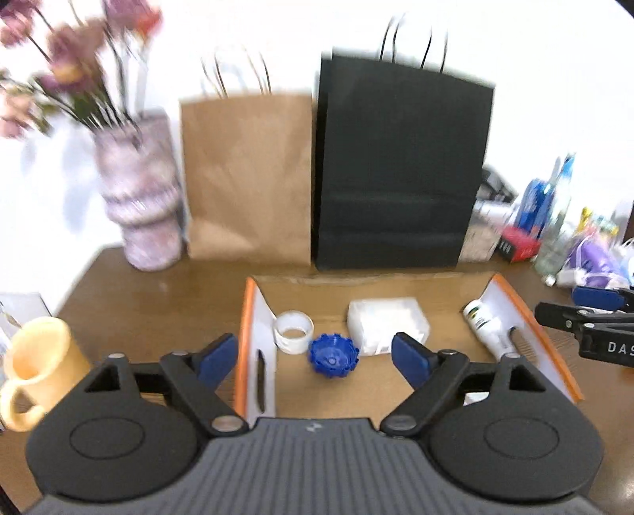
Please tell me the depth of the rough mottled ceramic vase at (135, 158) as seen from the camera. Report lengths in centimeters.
32.9 cm
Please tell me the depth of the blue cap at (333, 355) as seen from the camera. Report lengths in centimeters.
30.8 cm
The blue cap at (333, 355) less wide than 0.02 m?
No
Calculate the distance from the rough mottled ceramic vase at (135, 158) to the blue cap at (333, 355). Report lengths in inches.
14.1 in
